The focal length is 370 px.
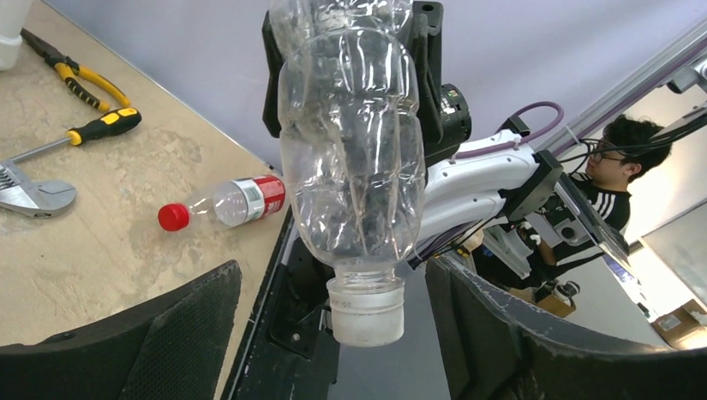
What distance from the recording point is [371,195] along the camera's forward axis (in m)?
0.133

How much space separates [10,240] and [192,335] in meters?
0.364

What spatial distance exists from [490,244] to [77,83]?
1223 millimetres

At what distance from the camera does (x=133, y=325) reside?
3.17 inches

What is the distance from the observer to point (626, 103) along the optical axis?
2.058 feet

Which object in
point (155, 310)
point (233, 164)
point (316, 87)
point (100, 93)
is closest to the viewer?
point (155, 310)

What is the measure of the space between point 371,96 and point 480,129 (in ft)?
2.024

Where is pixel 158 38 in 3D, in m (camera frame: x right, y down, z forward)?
(-0.344, -0.285, 0.651)

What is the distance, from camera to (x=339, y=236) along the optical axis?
13.6 cm

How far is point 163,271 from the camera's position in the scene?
423 millimetres

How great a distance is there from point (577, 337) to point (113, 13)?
0.802m

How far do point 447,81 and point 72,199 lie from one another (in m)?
0.570

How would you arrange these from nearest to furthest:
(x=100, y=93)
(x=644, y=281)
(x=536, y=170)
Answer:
(x=536, y=170), (x=100, y=93), (x=644, y=281)

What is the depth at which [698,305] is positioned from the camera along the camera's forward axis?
2033 mm

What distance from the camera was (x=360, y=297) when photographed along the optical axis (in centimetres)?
13.7

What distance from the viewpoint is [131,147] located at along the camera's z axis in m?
0.507

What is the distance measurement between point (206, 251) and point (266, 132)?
319 millimetres

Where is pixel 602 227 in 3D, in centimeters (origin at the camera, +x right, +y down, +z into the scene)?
(44.9, 4.9, 65.3)

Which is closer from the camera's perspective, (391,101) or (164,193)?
(391,101)

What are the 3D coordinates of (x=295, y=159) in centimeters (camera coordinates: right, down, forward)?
(-2.2, -1.5, 14.3)

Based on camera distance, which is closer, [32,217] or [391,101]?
[391,101]

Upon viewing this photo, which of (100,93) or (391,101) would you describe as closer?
(391,101)

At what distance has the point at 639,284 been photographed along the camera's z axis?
2306 millimetres
